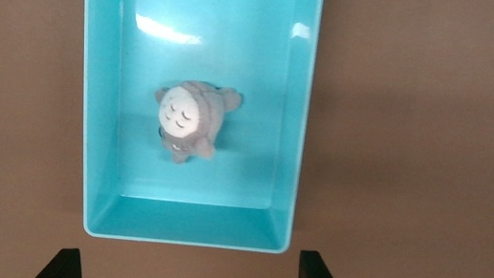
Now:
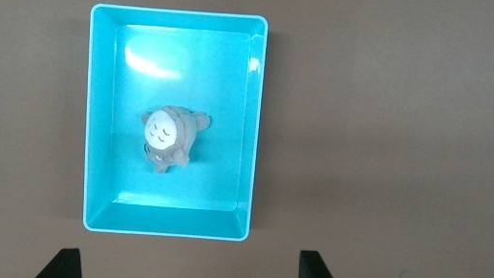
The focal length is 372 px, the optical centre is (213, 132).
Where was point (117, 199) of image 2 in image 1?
[126, 192]
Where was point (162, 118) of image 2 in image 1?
[181, 98]
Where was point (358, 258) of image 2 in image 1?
[418, 268]
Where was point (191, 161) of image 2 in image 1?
[217, 150]
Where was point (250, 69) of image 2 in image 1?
[294, 34]
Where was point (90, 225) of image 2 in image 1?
[92, 230]
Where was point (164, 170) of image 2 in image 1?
[184, 160]
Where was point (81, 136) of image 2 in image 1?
[83, 116]
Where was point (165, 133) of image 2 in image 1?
[185, 117]
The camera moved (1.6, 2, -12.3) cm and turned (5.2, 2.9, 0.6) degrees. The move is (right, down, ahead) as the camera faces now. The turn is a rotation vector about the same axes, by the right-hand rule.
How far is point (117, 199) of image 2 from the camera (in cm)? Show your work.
Same point in image 1: (126, 192)
Lens distortion: small
With the camera's turn undone = (126, 192) rotated by (-5.2, -2.9, -0.6) degrees = (105, 229)
Parallax in y = 229 - 199 = 30 px
Pixels from centre = 229 - 132 = 97 px
Depth = (focal length * move down - pixels from centre * move ahead) / parallax = (372 * 2 - 97 * (-12.3)) / 30 = (744 - (-1193.1)) / 30 = 1937.1 / 30 = 64.6 cm
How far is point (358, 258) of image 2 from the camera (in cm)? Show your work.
Same point in image 1: (418, 268)
Lens distortion: small
With the camera's turn undone = (418, 268) rotated by (-5.2, -2.9, -0.6) degrees = (403, 301)
Parallax in x = 403 - 358 = 45 px
Pixels from centre = 403 - 213 = 190 px
Depth = (focal length * move right - pixels from centre * move ahead) / parallax = (372 * 1.6 - 190 * (-12.3)) / 45 = (595.2 - (-2337)) / 45 = 2932.2 / 45 = 65.2 cm
